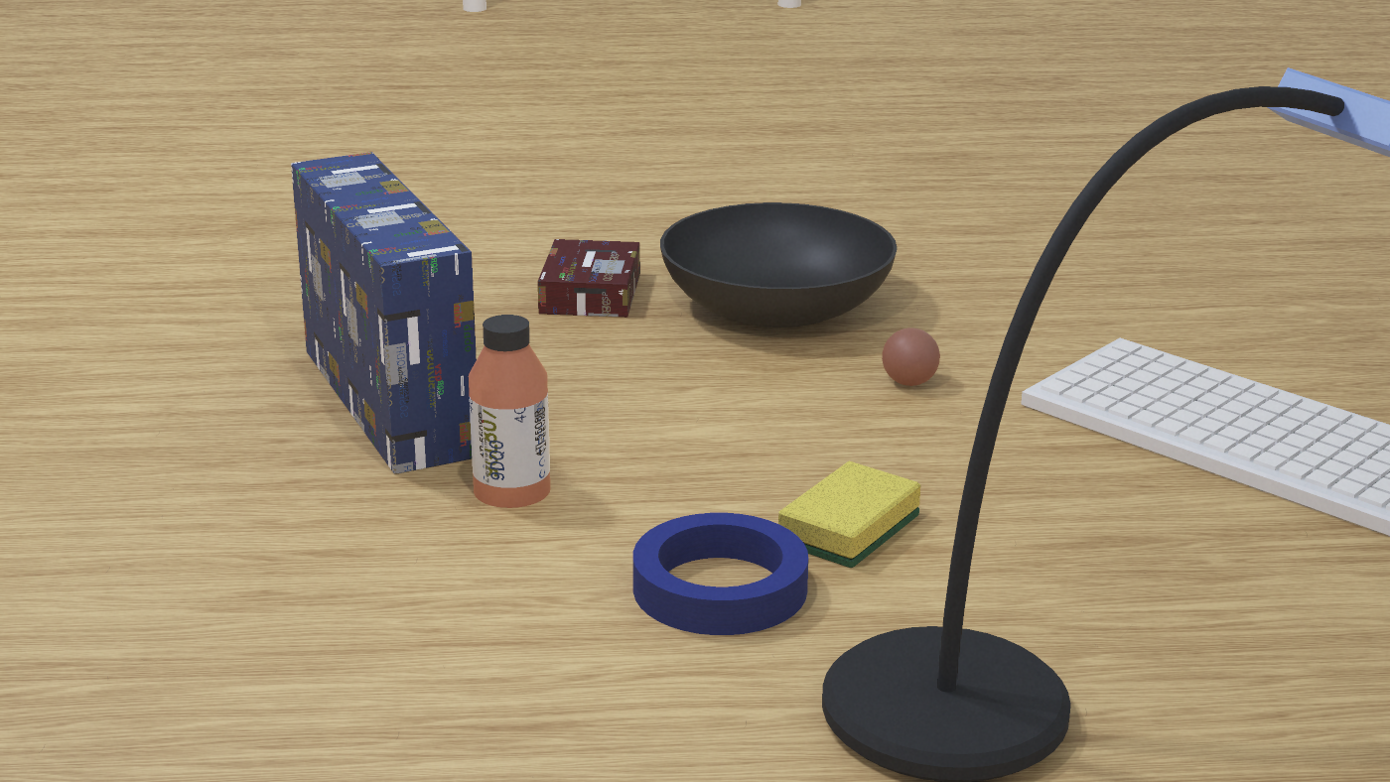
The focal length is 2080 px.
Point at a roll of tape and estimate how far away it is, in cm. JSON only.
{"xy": [720, 601], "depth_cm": 122.0}
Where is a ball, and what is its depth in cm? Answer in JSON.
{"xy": [910, 356], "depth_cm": 151.8}
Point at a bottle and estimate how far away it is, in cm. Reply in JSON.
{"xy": [509, 417], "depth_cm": 134.2}
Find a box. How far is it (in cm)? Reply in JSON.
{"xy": [386, 309], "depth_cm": 136.0}
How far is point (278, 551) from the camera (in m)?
1.317
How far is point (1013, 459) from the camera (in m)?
1.436
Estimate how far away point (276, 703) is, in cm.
116.3
